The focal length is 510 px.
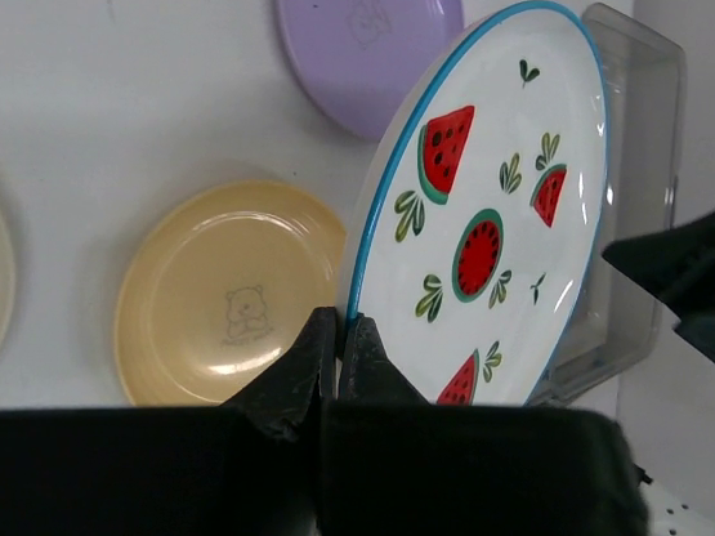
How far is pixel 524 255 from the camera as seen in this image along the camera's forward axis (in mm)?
253

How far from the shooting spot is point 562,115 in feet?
0.736

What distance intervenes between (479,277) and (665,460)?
2.695 feet

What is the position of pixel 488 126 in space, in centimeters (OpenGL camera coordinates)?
(4.9, 5.3, -18.8)

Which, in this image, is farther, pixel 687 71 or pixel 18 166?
pixel 687 71

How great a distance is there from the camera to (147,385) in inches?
13.23

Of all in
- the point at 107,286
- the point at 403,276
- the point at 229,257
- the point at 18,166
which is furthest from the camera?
the point at 229,257

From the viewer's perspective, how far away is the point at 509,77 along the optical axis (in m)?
0.184

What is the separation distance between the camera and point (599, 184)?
0.896 ft

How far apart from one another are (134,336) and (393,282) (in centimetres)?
22.4

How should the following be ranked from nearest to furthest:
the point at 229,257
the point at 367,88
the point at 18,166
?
the point at 18,166 → the point at 229,257 → the point at 367,88

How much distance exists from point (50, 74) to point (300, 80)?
165mm

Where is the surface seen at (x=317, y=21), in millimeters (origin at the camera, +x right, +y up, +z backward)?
(-31, 191, -389)

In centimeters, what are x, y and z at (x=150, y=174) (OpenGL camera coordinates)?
(-13.4, 6.0, -32.7)

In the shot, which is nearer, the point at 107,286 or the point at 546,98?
the point at 546,98

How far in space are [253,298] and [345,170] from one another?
0.134 meters

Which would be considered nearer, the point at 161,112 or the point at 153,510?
the point at 153,510

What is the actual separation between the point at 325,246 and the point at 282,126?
99 mm

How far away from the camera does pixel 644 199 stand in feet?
2.474

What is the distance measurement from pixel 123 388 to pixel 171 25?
23.8 cm

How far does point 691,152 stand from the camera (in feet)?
2.423

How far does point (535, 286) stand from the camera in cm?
27.2

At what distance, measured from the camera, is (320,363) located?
3.93 inches
